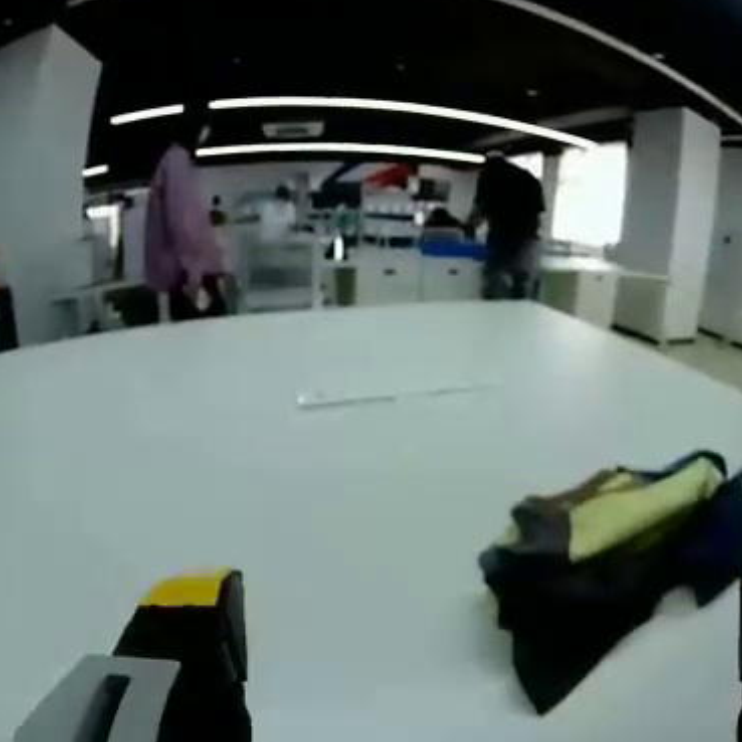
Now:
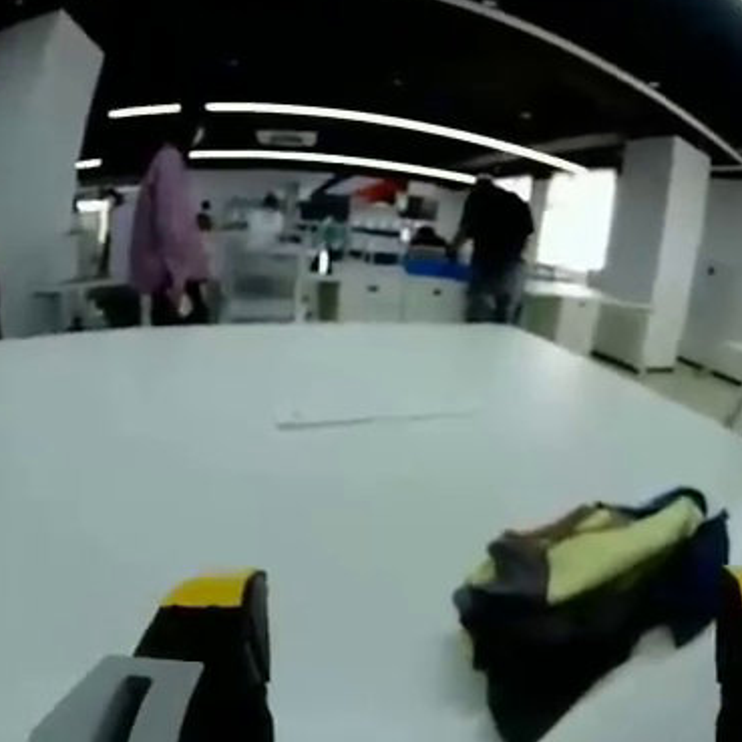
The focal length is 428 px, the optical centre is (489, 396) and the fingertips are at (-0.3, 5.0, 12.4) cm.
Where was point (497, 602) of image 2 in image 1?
[522, 561]
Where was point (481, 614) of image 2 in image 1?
[506, 573]
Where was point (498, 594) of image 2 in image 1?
[523, 554]
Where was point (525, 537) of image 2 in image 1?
[548, 501]
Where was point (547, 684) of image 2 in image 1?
[571, 643]
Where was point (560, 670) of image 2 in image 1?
[583, 628]
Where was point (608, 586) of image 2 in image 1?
[628, 544]
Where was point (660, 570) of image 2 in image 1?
[680, 528]
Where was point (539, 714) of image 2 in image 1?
[563, 673]
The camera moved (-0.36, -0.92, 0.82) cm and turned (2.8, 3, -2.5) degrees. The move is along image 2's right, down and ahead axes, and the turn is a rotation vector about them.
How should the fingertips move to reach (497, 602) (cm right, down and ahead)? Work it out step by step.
Same point in image 1: (522, 561)
Lens distortion: too large to triangulate
Estimated depth ≈ 22.4 cm
Right of the camera ≈ 0.5 cm
Down from the camera ≈ 11.8 cm
Offset = (right, down, depth) − fingertips = (0.5, 11.8, 22.4) − (-0.3, 5.0, 12.4) = (0.8, 6.8, 10.0) cm
Between the fingers? no
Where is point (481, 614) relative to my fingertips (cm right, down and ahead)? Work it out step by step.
Same point in image 1: (506, 573)
Lens distortion: too large to triangulate
Estimated depth ≈ 22.0 cm
Right of the camera ≈ -0.5 cm
Down from the camera ≈ 12.4 cm
Offset = (right, down, depth) − fingertips = (-0.5, 12.4, 22.0) − (-0.3, 5.0, 12.4) = (-0.2, 7.4, 9.6) cm
Between the fingers? no
